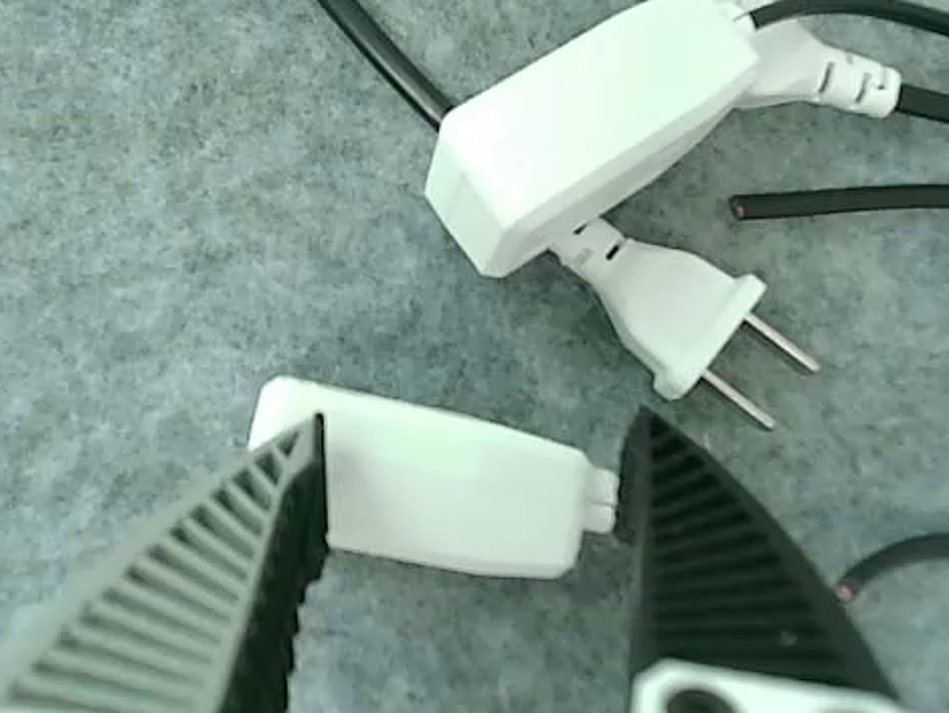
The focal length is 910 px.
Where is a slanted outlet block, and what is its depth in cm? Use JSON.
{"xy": [587, 132], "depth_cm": 13.5}
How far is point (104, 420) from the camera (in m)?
0.15
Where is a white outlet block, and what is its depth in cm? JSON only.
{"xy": [436, 503], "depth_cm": 13.0}
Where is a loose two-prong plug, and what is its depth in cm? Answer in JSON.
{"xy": [688, 329], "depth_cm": 15.4}
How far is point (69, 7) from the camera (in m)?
0.16
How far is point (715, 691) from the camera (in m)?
0.08
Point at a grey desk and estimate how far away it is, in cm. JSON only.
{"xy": [23, 102], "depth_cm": 15.6}
